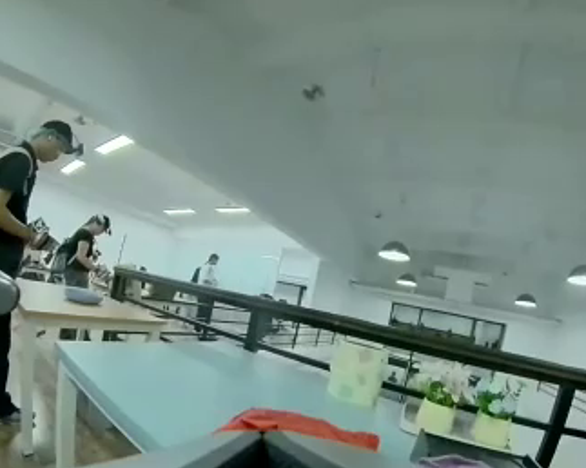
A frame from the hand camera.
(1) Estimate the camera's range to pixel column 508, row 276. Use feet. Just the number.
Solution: 17.2
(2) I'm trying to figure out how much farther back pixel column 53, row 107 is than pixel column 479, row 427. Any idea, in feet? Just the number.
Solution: 8.9
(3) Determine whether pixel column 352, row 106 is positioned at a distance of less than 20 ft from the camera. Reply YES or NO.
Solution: YES
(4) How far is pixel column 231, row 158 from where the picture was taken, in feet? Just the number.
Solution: 10.0
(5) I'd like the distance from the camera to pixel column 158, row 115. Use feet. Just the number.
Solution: 7.4
